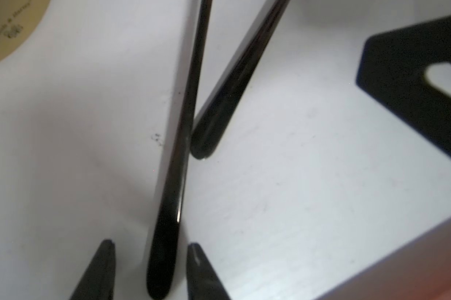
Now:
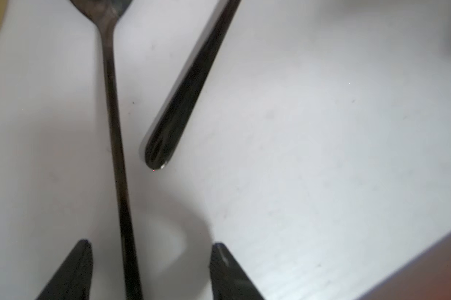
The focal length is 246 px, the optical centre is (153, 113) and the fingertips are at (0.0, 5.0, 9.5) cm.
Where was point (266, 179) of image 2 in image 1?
[305, 175]
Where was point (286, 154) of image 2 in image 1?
[325, 152]
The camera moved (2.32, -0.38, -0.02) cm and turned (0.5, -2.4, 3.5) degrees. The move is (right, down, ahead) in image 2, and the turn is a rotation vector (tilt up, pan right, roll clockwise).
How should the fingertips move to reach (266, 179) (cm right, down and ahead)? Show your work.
Match in image 1: (305, 175)
Lens distortion: small
Corrected for the turn = (305, 175) rotated by (-0.5, 2.4, -3.5) degrees = (324, 169)
Parallax in x = 324 − 266 = 58 px
Pixels from centre = 324 − 153 = 171 px
Depth = (focal length × move right − pixels from centre × move ahead) ÷ parallax = (246 × 2.32 − 171 × (-0.02)) ÷ 58 = (570.72 − (-3.42)) ÷ 58 = 574.14 ÷ 58 = 9.9 cm
Right of the camera ≈ 4.5 cm
Down from the camera ≈ 2.5 cm
From the fingertips = (right, down, depth) − fingertips = (4.5, 2.5, 9.9) − (0.0, 5.0, 9.5) = (4.5, -2.5, 0.4) cm
Would the fingertips close on that exact spot? no
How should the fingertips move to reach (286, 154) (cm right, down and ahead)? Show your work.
Match in image 1: (325, 152)
Lens distortion: small
Corrected for the turn = (325, 152) rotated by (-0.5, 2.4, -3.5) degrees = (343, 144)
Parallax in x = 343 − 286 = 57 px
Pixels from centre = 343 − 153 = 190 px
Depth = (focal length × move right − pixels from centre × move ahead) ÷ parallax = (246 × 2.32 − 190 × (-0.02)) ÷ 57 = (570.72 − (-3.8)) ÷ 57 = 574.52 ÷ 57 = 10.1 cm
Right of the camera = (x − centre x) × depth ÷ focal length = (286 − 153) × 10.1 ÷ 246 = 5.5 cm
Down from the camera = (y − centre y) × depth ÷ focal length = (154 − 113) × 10.1 ÷ 246 = 1.7 cm
From the fingertips = (right, down, depth) − fingertips = (5.5, 1.7, 10.1) − (0.0, 5.0, 9.5) = (5.5, -3.3, 0.6) cm
Would the fingertips close on that exact spot? no
